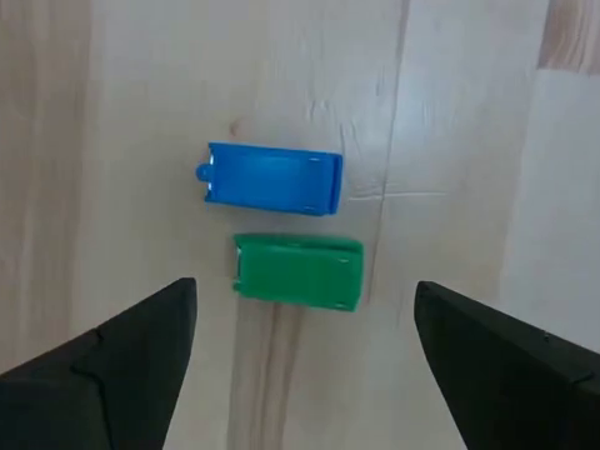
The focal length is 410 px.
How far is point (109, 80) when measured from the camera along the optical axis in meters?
0.118

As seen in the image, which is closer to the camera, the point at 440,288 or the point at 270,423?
the point at 440,288

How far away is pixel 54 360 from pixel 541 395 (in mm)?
77

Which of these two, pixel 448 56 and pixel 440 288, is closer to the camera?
pixel 440 288

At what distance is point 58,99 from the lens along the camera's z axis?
117 mm

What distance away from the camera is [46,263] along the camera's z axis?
0.403 feet

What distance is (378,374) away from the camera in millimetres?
142

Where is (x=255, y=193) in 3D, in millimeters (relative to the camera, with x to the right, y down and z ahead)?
(-12, -9, 111)

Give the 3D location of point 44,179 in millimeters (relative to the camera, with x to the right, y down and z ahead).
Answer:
(-79, -14, 119)

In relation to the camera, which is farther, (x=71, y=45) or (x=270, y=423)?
(x=270, y=423)

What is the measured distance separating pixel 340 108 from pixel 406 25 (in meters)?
0.032

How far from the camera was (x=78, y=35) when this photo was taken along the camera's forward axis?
0.115 m

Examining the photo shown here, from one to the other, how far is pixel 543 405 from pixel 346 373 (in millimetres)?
81

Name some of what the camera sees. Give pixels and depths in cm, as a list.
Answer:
- green stapler [296, 274]: 11.3 cm
- blue stapler [275, 178]: 11.0 cm

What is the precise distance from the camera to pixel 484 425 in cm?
8.0

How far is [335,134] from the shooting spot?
12.8cm

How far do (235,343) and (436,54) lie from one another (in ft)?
0.369

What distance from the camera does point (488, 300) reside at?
0.143m
